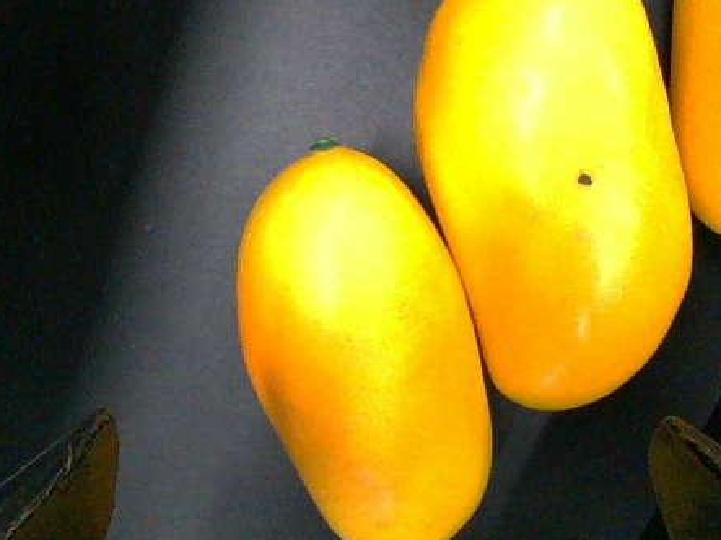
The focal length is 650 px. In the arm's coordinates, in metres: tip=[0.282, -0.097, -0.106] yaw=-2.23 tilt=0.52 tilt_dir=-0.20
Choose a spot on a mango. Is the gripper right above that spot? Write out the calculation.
Mango: at (363, 348)
Spot straight below the gripper: (417, 380)
Gap right in the image ≈ -0.012 m
Gap up in the image ≈ 0.007 m
Image right, in the arm's axes = (cos(yaw), sin(yaw)) = (cos(-2.23), sin(-2.23)) = (-0.612, -0.790)
Image up, in the arm's axes = (-sin(yaw), cos(yaw)) = (0.790, -0.612)
Move = gap right × image right + gap up × image up = -0.012 × (-0.612, -0.790) + 0.007 × (0.790, -0.612) = (0.013, 0.005) m
New position = tip + move = (0.282, -0.097) + (0.013, 0.005) = (0.295, -0.092) m
Length of the move = √(0.013² + 0.005²) = 0.014 m
Lined up (within 0.02 m)? 0.014 < 0.02, so yes
